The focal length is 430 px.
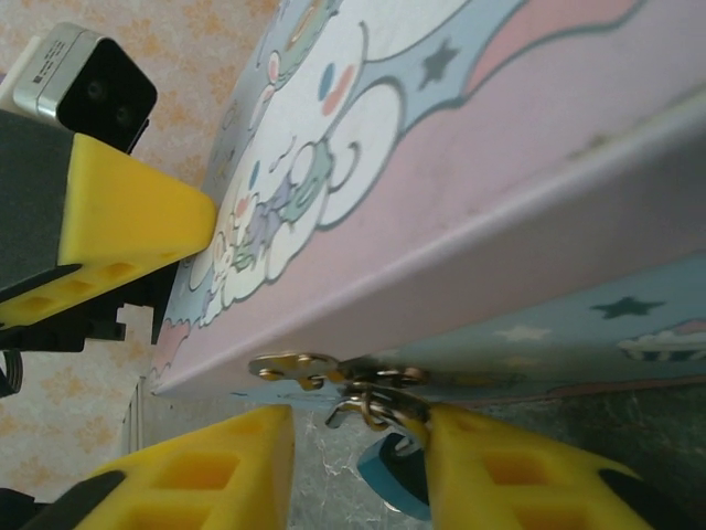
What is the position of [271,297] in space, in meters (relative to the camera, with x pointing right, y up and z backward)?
(-0.014, -0.006, -0.069)

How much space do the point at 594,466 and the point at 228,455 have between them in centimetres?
5.8

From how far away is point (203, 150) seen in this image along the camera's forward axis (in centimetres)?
64.9

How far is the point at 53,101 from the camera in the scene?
16.7 cm

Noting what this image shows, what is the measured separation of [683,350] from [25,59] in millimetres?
233

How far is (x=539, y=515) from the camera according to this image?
0.06 m

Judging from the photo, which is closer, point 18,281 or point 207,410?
point 18,281

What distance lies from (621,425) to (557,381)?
17 mm

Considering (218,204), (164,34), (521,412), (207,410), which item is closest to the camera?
(521,412)

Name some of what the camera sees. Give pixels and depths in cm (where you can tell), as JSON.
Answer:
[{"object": "brassy hasp", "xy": [290, 364]}, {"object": "small bluish padlock", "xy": [394, 484], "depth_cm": 10.3}]

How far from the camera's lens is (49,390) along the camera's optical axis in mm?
613

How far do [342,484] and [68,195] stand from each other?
0.13 metres

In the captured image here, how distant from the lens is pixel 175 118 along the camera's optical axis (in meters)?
0.63

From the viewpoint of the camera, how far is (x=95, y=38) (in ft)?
0.57

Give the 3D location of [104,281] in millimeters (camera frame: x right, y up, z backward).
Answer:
(-70, -5, -118)

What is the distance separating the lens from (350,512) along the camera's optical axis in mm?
150

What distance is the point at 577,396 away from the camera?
0.315ft

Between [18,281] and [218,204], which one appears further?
[218,204]
